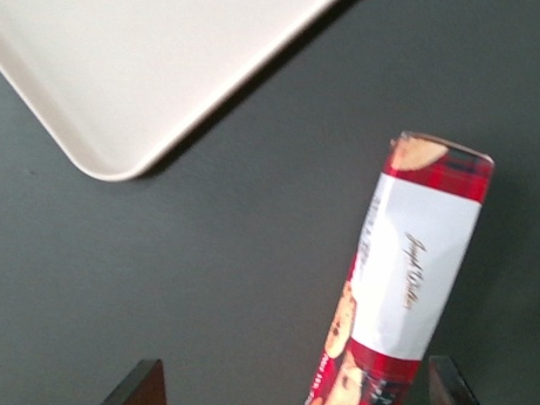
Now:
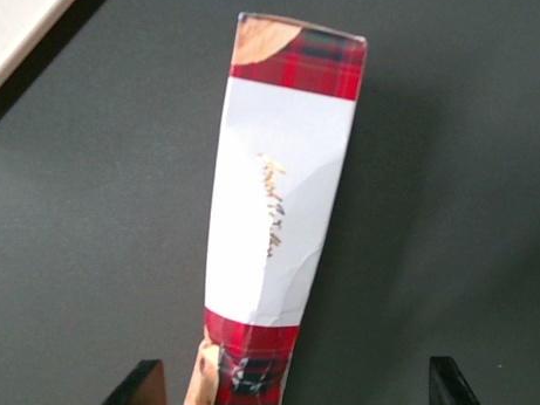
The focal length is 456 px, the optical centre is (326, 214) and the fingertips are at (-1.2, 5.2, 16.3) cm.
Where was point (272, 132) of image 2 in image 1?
[421, 220]
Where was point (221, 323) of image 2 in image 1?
[366, 352]
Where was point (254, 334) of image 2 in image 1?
[391, 363]
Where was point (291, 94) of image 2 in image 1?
[435, 193]
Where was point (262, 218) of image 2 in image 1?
[405, 279]
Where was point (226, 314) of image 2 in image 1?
[372, 346]
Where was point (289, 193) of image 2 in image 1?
[427, 264]
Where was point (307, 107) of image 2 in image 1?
[446, 204]
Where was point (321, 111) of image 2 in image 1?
[456, 208]
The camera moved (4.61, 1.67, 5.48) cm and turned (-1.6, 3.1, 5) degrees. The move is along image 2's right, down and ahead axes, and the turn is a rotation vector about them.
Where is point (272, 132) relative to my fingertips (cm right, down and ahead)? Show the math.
In image 1: (421, 220)
Lens distortion: small
Corrected for the turn = (421, 220) rotated by (1.6, -3.1, -5) degrees = (395, 200)
Parallax in x = 395 - 272 = 123 px
Pixels from centre = 395 - 326 = 69 px
Depth = (focal length * move right - pixels from centre * move ahead) / parallax = (456 * 4.61 - 69 * 5.48) / 123 = (2102.16 - 378.12) / 123 = 1724.04 / 123 = 14.0 cm
Right of the camera = (x - centre x) * depth / focal length = (272 - 326) * 14.0 / 456 = -1.7 cm
Down from the camera = (y - centre y) * depth / focal length = (132 - 214) * 14.0 / 456 = -2.5 cm
From the fingertips = (right, down, depth) - fingertips = (-1.7, -2.5, 14.0) - (-1.2, 5.2, 16.3) = (-0.5, -7.7, -2.3) cm
Between the fingers? no
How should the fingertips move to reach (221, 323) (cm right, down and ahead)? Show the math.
In image 1: (366, 352)
Lens distortion: small
Corrected for the turn = (366, 352) rotated by (1.6, -3.1, -5) degrees = (352, 335)
Parallax in x = 352 - 221 = 131 px
Pixels from centre = 352 - 326 = 26 px
Depth = (focal length * move right - pixels from centre * move ahead) / parallax = (456 * 4.61 - 26 * 5.48) / 131 = (2102.16 - 142.48) / 131 = 1959.68 / 131 = 15.0 cm
Right of the camera = (x - centre x) * depth / focal length = (221 - 326) * 15.0 / 456 = -3.5 cm
Down from the camera = (y - centre y) * depth / focal length = (323 - 214) * 15.0 / 456 = 3.6 cm
From the fingertips = (right, down, depth) - fingertips = (-3.5, 3.6, 15.0) - (-1.2, 5.2, 16.3) = (-2.3, -1.6, -1.3) cm
Between the fingers? no
